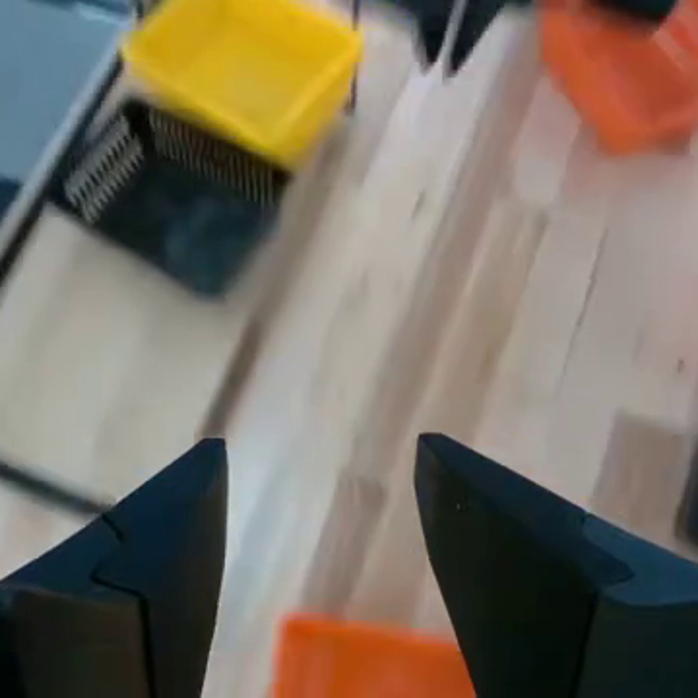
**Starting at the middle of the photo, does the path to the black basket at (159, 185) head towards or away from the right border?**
Away from.

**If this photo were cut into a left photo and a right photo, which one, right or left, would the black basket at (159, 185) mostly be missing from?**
Right.

